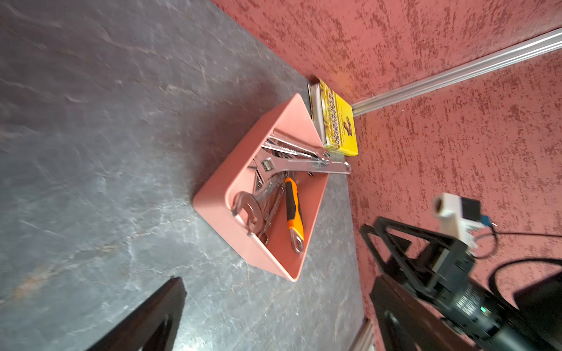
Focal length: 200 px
Ignoring sideways offset, the long silver wrench located at x=303, y=165 is ahead of the fingertips along the gripper's pointing direction by 27.0 cm.
The off-center distance of the long silver wrench located at x=303, y=165 from the gripper centerline is 4.6 cm right.
